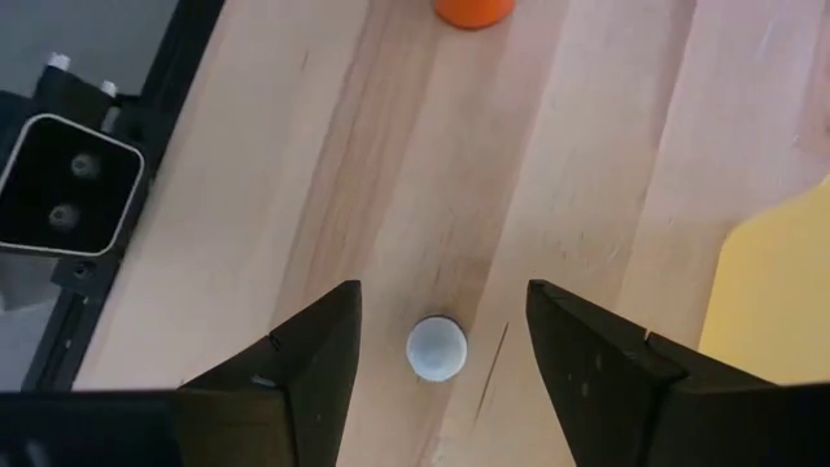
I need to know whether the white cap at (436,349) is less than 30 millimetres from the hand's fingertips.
Yes.
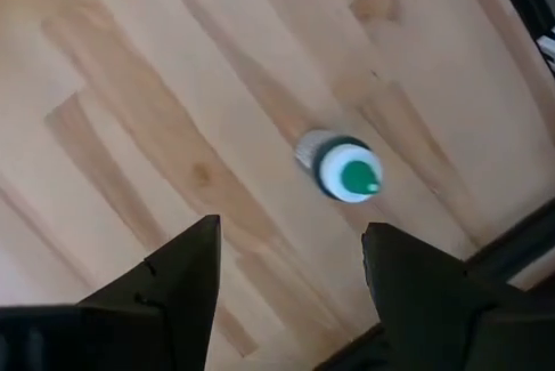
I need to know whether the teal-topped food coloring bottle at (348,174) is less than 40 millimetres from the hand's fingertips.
No.
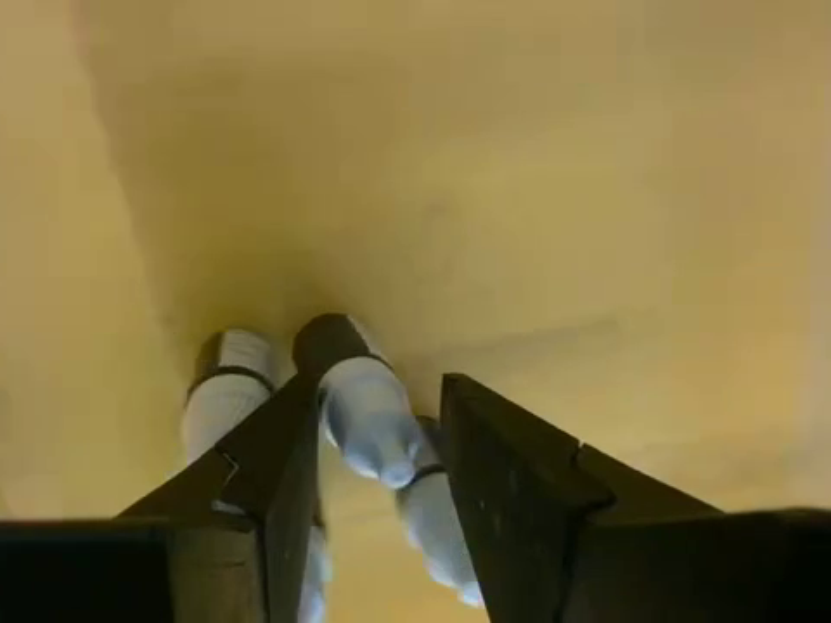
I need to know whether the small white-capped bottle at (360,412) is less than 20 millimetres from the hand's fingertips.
Yes.
